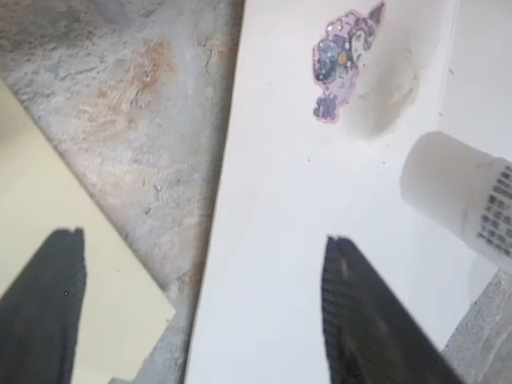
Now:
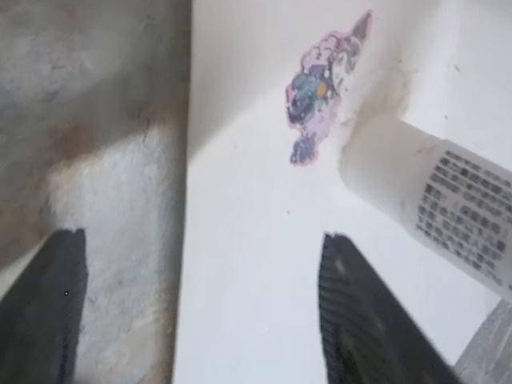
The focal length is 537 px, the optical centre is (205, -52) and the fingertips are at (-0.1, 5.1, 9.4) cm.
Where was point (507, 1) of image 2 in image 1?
[497, 10]
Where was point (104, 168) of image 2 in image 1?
[177, 80]
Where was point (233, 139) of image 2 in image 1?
[269, 81]
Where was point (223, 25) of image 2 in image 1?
out of view
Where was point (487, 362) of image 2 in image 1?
[484, 350]
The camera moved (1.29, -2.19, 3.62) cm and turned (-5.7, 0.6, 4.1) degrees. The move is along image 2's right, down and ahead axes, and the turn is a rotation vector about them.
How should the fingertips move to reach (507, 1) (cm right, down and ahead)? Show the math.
Same point in image 1: (497, 10)
Lens distortion: small
With the camera's turn undone = (497, 10) rotated by (5.7, -0.6, -4.1) degrees = (490, -64)
Disparity in y = -64 - 1 = -65 px
Pixels from centre = -64 - (-52) = -12 px
Depth = (focal length * move down - pixels from centre * move ahead) / disparity = (537 * (-2.19) - (-12) * 3.62) / (-65) = (-1176.03 - (-43.44)) / (-65) = -1132.59 / (-65) = 17.4 cm
Right of the camera = (x - centre x) * depth / focal length = (507 - 205) * 17.4 / 537 = 9.8 cm
Down from the camera = (y - centre y) * depth / focal length = (1 - (-52)) * 17.4 / 537 = 1.7 cm
Offset = (right, down, depth) - fingertips = (9.8, 1.7, 17.4) - (-0.1, 5.1, 9.4) = (9.9, -3.4, 8.0) cm
Would the fingertips close on that exact spot? no
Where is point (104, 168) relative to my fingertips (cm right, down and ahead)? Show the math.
Same point in image 1: (177, 80)
Lens distortion: small
With the camera's turn undone = (177, 80) rotated by (5.7, -0.6, -4.1) degrees = (179, 26)
Disparity in y = 26 - 168 = -142 px
Pixels from centre = 26 - (-52) = 78 px
Depth = (focal length * move down - pixels from centre * move ahead) / disparity = (537 * (-2.19) - 78 * 3.62) / (-142) = (-1176.03 - 282.36) / (-142) = -1458.39 / (-142) = 10.3 cm
Right of the camera ~ -1.9 cm
Down from the camera ~ 3.9 cm
Offset = (right, down, depth) - fingertips = (-1.9, 3.9, 10.3) - (-0.1, 5.1, 9.4) = (-1.8, -1.2, 0.9) cm
Would the fingertips close on that exact spot? maybe
